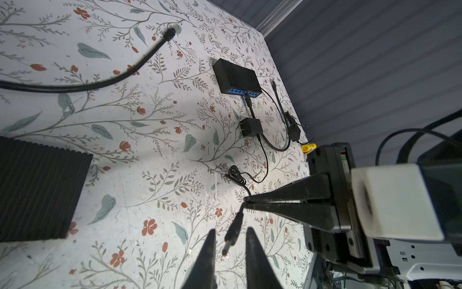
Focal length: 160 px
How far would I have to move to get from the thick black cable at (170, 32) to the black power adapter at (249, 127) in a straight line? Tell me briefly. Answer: I get 0.228 metres.
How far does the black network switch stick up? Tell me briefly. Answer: It's 0.028 metres tall.
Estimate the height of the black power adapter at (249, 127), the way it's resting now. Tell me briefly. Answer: Its top is 0.027 metres up.
